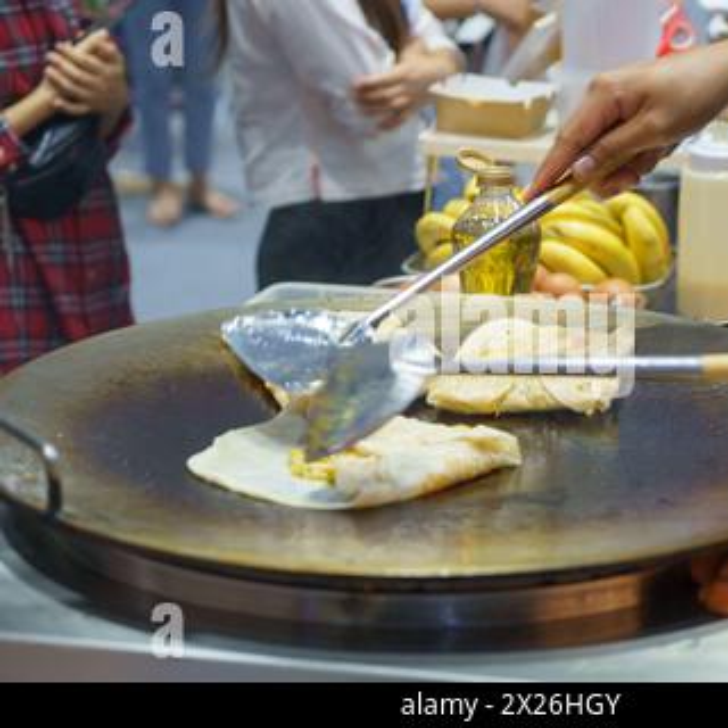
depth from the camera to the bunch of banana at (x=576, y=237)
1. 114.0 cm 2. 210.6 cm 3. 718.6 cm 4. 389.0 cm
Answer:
2
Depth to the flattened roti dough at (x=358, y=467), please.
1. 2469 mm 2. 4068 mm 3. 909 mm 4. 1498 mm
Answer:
4
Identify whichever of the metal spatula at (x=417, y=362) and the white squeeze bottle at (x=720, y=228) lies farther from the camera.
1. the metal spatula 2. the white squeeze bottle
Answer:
2
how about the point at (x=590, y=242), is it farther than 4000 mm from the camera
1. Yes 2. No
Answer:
2
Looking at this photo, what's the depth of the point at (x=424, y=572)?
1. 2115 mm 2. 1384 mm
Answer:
2
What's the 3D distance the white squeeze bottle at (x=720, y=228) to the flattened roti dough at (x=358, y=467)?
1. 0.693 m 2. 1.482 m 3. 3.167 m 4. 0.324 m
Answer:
1
